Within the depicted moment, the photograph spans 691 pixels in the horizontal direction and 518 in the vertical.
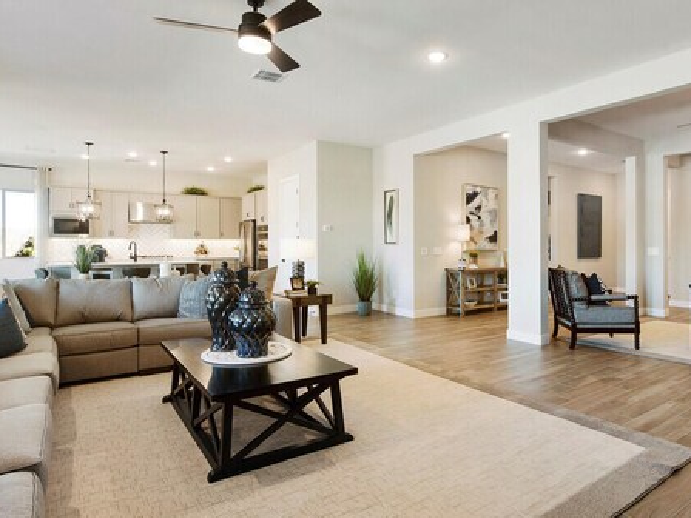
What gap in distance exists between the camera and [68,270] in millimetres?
8092

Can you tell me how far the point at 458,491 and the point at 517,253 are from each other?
151 inches

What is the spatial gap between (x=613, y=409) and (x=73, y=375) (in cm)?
413

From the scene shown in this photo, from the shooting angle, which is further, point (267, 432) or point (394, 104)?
point (394, 104)

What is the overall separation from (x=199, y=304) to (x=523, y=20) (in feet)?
12.3

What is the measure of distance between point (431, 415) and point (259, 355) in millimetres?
1206

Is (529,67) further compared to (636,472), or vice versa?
(529,67)

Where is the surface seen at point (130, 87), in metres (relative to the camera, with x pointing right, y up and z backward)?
(-2.31, 1.87, -5.12)

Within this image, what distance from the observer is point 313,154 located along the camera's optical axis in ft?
24.7

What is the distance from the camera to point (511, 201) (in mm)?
5464

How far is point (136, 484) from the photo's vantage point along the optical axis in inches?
89.0

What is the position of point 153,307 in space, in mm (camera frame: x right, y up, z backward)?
(-1833, -468, -4535)

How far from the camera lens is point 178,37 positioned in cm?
389

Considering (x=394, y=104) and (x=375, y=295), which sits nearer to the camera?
(x=394, y=104)

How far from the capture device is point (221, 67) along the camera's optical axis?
451 cm

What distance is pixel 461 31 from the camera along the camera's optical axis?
11.9 ft

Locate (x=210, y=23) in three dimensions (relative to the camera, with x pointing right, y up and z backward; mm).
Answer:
(-1034, 1827, -3615)

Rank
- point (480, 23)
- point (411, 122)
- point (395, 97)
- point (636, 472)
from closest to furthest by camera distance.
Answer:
point (636, 472)
point (480, 23)
point (395, 97)
point (411, 122)

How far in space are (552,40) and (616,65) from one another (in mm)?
948

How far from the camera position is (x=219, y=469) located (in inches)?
89.6

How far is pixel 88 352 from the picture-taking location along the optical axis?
392 centimetres

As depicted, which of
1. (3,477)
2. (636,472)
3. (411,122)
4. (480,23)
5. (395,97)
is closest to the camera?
(3,477)

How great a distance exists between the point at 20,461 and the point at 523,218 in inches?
197
